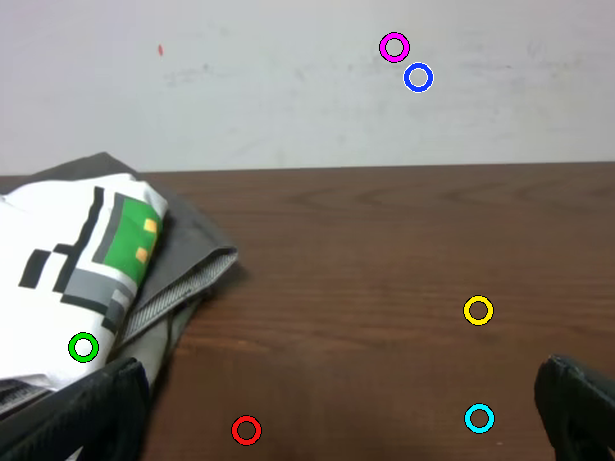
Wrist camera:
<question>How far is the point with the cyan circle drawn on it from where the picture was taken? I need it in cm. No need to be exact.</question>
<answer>26 cm</answer>
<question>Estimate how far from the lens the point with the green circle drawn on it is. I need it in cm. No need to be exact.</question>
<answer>25 cm</answer>
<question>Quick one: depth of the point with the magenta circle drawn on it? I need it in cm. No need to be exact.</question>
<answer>53 cm</answer>
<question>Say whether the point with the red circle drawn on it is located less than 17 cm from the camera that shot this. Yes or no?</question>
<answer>no</answer>
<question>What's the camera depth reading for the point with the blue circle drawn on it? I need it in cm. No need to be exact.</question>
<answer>54 cm</answer>
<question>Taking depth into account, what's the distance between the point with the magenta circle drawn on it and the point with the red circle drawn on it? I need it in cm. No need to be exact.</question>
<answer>47 cm</answer>
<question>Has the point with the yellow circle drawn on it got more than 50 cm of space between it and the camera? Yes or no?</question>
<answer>no</answer>
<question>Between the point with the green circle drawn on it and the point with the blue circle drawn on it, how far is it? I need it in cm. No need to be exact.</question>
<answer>49 cm</answer>
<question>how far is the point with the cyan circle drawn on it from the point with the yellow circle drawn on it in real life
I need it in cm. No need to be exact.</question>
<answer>11 cm</answer>
